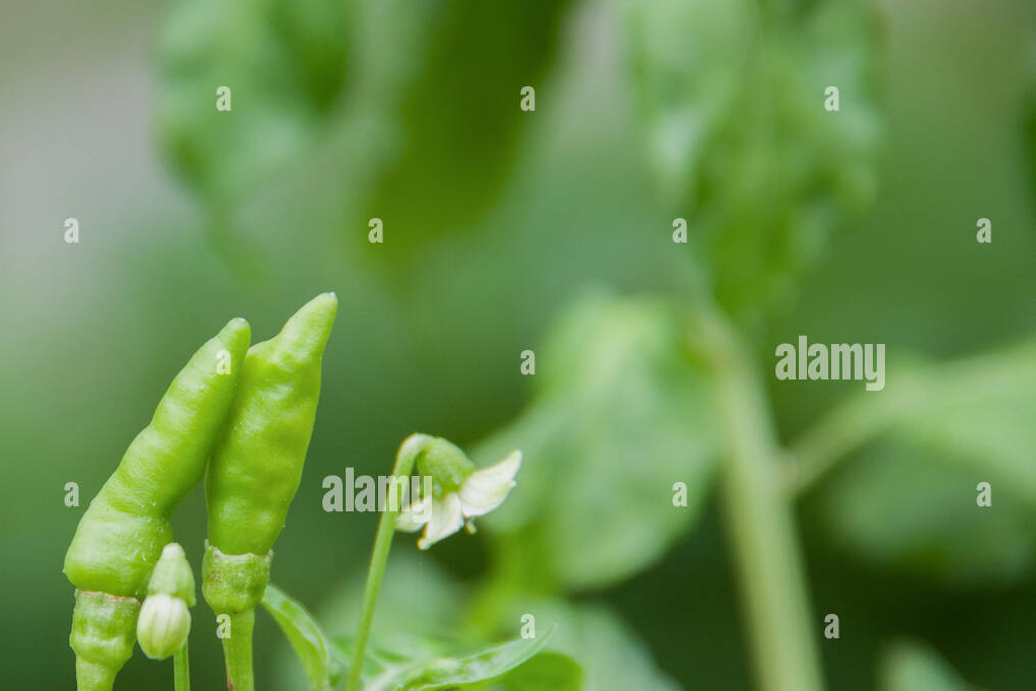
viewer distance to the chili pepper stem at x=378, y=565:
0.170 m
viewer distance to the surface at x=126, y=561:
0.161 m
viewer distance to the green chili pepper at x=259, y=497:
0.164 m
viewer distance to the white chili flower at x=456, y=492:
0.175 m
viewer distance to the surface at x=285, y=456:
0.163 m
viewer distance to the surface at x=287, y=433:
0.163 m
